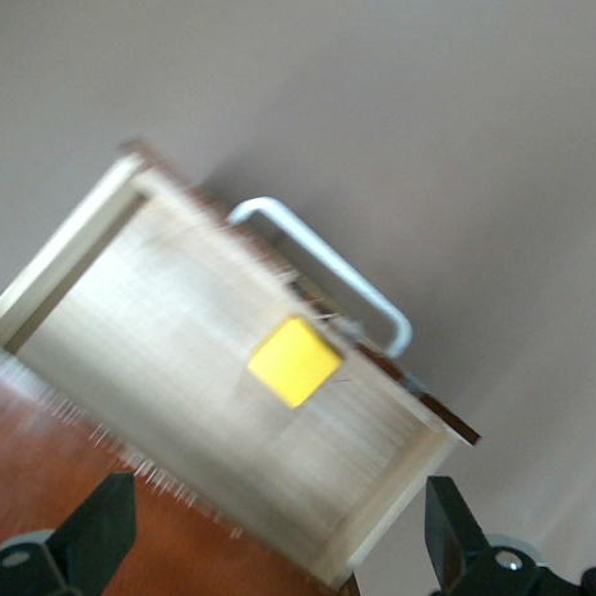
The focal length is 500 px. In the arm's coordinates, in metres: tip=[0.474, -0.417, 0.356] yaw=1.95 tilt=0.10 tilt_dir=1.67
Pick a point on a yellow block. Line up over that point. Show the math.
Yellow block: at (292, 361)
Spot straight below the gripper: (273, 352)
Offset right in the picture ≈ 0.014 m
Offset up in the picture ≈ -0.007 m
Picture right, in the arm's axes = (cos(yaw), sin(yaw)) = (cos(1.95), sin(1.95)) = (-0.370, 0.929)
Picture up, in the arm's axes = (-sin(yaw), cos(yaw)) = (-0.929, -0.370)
Move = offset right × picture right + offset up × picture up = 0.014 × (-0.370, 0.929) + (-0.007) × (-0.929, -0.370) = (0.001, 0.016) m
Target = tip + move = (0.474, -0.417) + (0.001, 0.016) = (0.475, -0.401) m
Distance to move = √(0.001² + 0.016²) = 0.016 m
Already lined up (within 0.02 m)? 0.016 < 0.02, so yes
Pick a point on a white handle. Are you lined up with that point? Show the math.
White handle: at (281, 218)
Spot straight below the gripper: (273, 352)
Offset right in the picture ≈ 0.010 m
Offset up in the picture ≈ 0.101 m
Picture right, in the arm's axes = (cos(yaw), sin(yaw)) = (cos(1.95), sin(1.95)) = (-0.370, 0.929)
Picture up, in the arm's axes = (-sin(yaw), cos(yaw)) = (-0.929, -0.370)
Move = offset right × picture right + offset up × picture up = 0.010 × (-0.370, 0.929) + 0.101 × (-0.929, -0.370) = (-0.098, -0.028) m
Target = tip + move = (0.474, -0.417) + (-0.098, -0.028) = (0.376, -0.445) m
Distance to move = √((-0.098)² + (-0.028)²) = 0.102 m
Lined up (within 0.02 m)? 0.102 ≥ 0.02, so no
